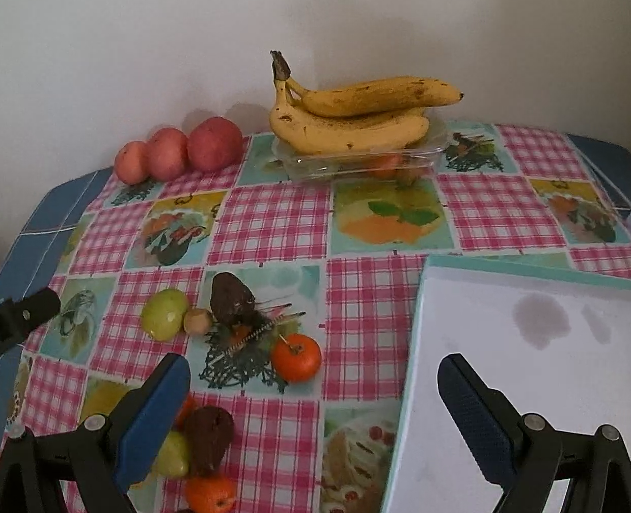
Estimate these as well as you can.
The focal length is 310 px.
[INFO] point [119, 93] observed depth: 41.3 cm
[INFO] dist point [381, 22] to point [90, 309]: 52.0 cm
[INFO] point [381, 22] range from camera: 32.3 cm
[INFO] point [478, 446] z distance from camera: 6.9 cm
[INFO] distance from point [475, 306] to point [119, 93]: 60.4 cm
[INFO] point [101, 325] / point [478, 446] distance: 36.6 cm
